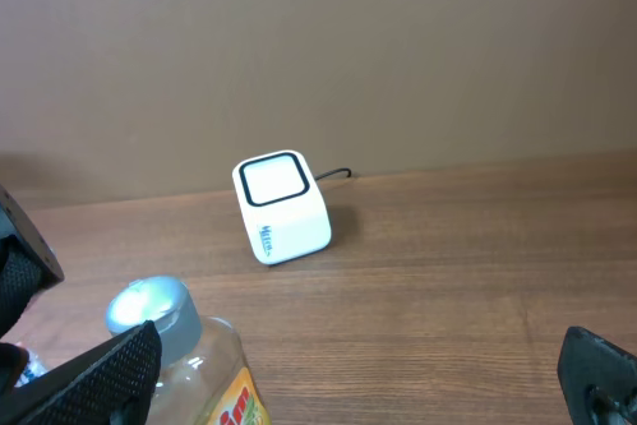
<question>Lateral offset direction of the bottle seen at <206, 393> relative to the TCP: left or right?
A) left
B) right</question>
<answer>A) left</answer>
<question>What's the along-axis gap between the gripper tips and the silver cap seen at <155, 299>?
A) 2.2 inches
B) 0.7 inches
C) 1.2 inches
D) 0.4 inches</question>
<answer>A) 2.2 inches</answer>
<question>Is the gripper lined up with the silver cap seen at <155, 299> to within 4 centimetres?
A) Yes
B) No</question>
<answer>B) No</answer>
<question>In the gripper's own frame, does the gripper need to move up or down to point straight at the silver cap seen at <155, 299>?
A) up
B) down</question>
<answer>B) down</answer>
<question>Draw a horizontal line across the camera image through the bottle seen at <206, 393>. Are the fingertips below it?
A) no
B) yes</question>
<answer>A) no</answer>
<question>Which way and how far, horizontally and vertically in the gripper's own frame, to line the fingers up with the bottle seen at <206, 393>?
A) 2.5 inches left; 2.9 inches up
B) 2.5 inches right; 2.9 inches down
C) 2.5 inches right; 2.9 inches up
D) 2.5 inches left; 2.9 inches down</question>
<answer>D) 2.5 inches left; 2.9 inches down</answer>
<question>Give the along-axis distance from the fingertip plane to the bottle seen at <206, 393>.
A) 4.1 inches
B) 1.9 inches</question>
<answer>B) 1.9 inches</answer>
